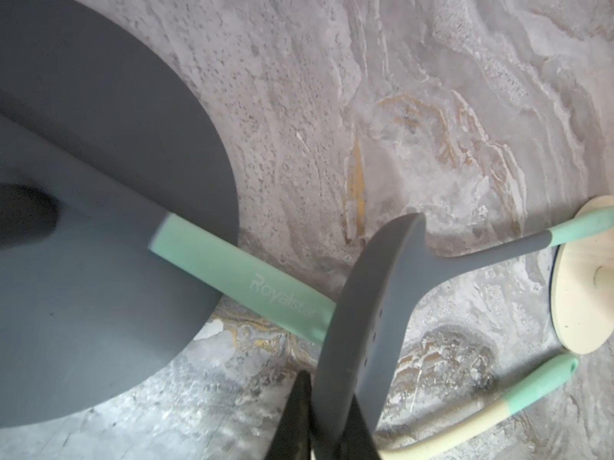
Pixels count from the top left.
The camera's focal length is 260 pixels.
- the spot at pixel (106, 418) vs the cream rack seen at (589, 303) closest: The spot at pixel (106, 418)
